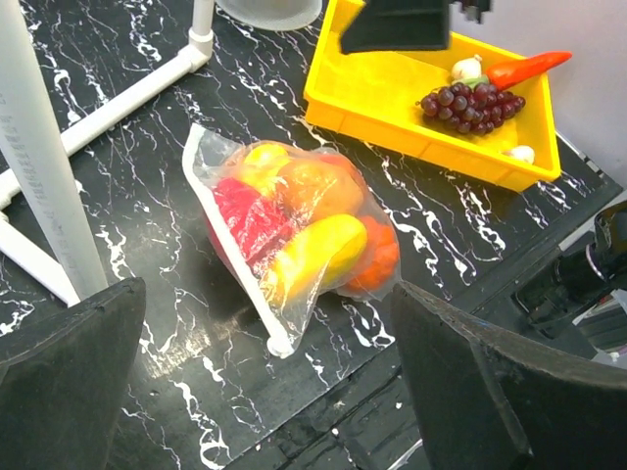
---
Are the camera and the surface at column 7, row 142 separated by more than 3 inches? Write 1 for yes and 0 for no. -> 1
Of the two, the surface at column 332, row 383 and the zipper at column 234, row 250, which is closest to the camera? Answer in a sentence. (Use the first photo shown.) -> Looking at the surface at column 332, row 383 and the zipper at column 234, row 250, what sits nearer the lens is the zipper at column 234, row 250.
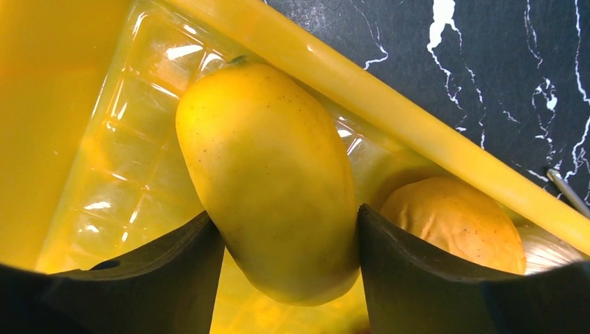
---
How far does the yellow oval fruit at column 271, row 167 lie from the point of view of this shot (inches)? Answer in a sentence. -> The yellow oval fruit at column 271, row 167 has a depth from the camera of 3.9 inches.
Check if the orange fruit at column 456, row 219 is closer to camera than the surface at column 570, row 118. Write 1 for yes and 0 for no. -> 1
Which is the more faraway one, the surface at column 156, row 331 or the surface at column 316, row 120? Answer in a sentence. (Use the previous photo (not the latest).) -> Between the surface at column 156, row 331 and the surface at column 316, row 120, the greater distance from the camera belongs to the surface at column 316, row 120.
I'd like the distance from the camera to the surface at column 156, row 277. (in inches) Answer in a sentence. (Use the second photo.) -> Relative to the camera, the surface at column 156, row 277 sits at a depth of 2.8 inches.
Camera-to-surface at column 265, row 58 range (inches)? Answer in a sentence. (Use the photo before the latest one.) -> The z-distance from the camera to the surface at column 265, row 58 is 25.8 inches.
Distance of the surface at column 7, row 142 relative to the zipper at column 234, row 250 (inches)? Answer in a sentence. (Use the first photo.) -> The distance separating the zipper at column 234, row 250 and the surface at column 7, row 142 is roughly 7.9 inches.
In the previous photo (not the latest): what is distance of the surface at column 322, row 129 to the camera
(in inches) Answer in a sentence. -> In camera coordinates, the surface at column 322, row 129 has a depth of 24.4 inches.
